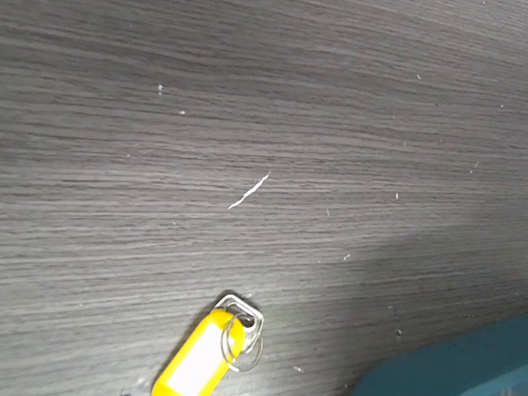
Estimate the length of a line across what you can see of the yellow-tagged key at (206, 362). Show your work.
Actual size: about 2.2 cm
Opposite edges: (182, 345), (223, 375)
Size in pixels = sqrt((223 - 182)^2 + (375 - 345)^2) = 51 px
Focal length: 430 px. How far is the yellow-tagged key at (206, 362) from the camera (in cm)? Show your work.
Depth = focal length * actual size / size in pixels = 430 * 2.2 / 51 = 18.5 cm
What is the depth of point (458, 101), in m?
0.250
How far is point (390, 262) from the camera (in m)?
0.232
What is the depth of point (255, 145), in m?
0.198
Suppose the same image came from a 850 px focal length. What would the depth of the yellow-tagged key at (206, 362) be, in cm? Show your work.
Depth = focal length * actual size / size in pixels = 850 * 2.2 / 51 = 36.7 cm
